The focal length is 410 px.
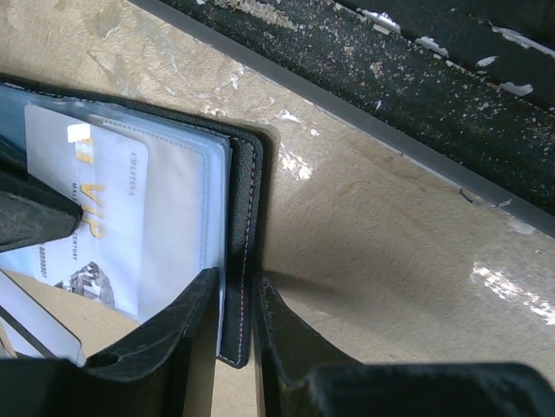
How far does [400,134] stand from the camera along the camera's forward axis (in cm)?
12.4

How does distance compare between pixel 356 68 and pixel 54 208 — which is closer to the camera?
pixel 356 68

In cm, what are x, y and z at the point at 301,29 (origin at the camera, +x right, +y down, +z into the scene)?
(0.7, -5.6, 12.8)

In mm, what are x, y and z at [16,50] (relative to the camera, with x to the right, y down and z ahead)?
(-109, -66, 162)

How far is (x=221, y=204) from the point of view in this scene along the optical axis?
0.440 ft

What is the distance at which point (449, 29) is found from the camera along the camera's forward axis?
0.09 meters

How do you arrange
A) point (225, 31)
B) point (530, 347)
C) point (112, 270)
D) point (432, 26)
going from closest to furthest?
1. point (432, 26)
2. point (530, 347)
3. point (225, 31)
4. point (112, 270)

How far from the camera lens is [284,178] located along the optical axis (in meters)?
0.13

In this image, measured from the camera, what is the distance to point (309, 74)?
133 millimetres

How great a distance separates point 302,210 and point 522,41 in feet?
0.24

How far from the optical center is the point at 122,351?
0.07 metres

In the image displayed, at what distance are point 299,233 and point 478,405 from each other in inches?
4.15

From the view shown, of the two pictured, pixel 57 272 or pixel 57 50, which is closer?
pixel 57 50

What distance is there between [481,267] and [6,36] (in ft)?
0.65

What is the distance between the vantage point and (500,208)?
10.8 cm

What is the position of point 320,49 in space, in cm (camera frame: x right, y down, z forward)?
(1.3, -5.0, 12.8)

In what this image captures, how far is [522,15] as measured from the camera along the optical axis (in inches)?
3.44

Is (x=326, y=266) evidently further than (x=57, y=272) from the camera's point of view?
No

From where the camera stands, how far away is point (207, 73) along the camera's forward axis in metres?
0.13

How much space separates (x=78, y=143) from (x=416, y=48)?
12.1 centimetres

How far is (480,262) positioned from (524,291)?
0.045ft

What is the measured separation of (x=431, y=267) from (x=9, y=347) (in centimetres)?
30.8

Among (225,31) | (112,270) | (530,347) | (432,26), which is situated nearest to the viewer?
(432,26)
